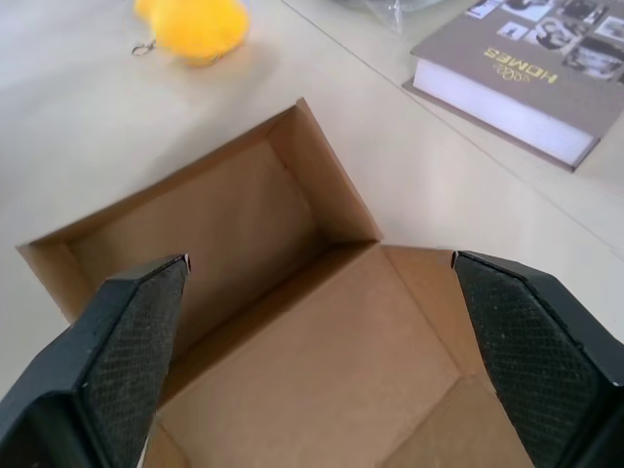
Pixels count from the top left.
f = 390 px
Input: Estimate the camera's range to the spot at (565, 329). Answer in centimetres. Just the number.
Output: 6.3
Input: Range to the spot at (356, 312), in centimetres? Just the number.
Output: 21.8
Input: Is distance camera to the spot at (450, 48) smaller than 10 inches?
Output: no
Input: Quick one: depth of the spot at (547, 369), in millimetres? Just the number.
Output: 66
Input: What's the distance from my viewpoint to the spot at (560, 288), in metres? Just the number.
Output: 0.072
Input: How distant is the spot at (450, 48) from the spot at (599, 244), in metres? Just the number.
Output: 0.212
